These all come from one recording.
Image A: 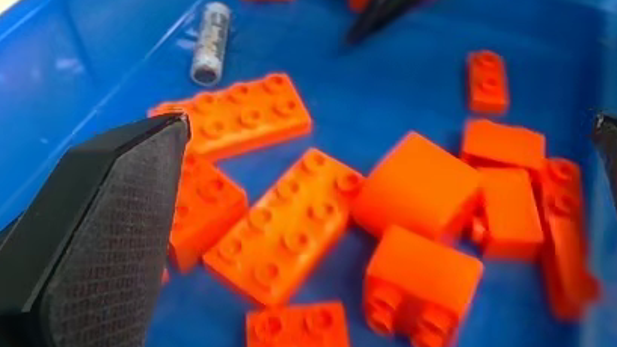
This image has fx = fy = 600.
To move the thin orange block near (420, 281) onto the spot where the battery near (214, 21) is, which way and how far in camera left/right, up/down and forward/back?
Left 3 inches; up 3 inches; forward 4 inches.
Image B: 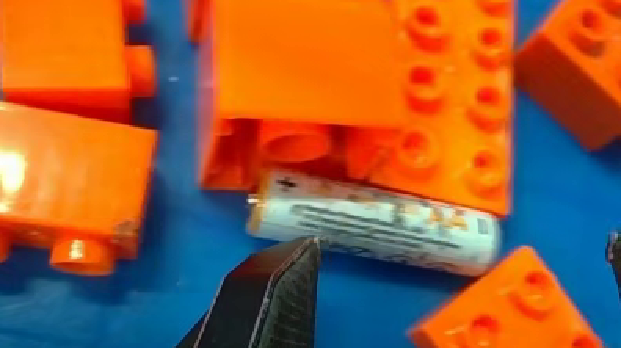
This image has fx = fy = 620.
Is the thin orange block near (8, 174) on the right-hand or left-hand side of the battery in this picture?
Left.
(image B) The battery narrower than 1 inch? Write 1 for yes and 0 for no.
1
